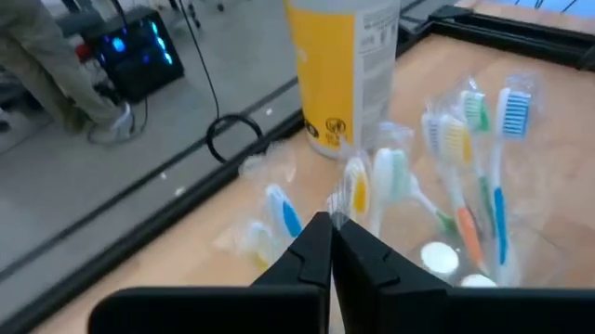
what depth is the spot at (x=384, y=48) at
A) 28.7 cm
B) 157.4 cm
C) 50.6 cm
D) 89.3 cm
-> A
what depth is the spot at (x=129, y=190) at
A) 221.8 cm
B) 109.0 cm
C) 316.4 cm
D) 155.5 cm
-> D
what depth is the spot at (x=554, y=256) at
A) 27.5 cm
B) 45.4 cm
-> A
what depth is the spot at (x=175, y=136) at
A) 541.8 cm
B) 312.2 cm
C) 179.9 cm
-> C
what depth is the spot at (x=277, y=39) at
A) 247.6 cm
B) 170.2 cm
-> A
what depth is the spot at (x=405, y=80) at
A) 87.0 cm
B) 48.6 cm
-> B
